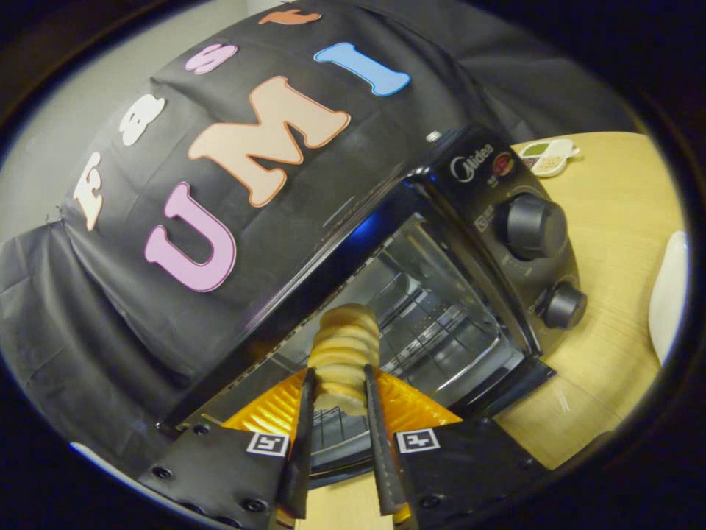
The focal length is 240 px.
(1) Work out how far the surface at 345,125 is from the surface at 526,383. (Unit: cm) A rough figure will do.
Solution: 63 cm
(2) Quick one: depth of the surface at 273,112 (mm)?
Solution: 464 mm
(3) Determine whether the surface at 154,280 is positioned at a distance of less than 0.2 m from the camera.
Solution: no
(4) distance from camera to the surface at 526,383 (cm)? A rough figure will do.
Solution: 12 cm
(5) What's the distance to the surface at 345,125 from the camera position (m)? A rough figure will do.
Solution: 0.50 m
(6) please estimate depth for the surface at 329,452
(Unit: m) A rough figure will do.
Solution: 0.17 m
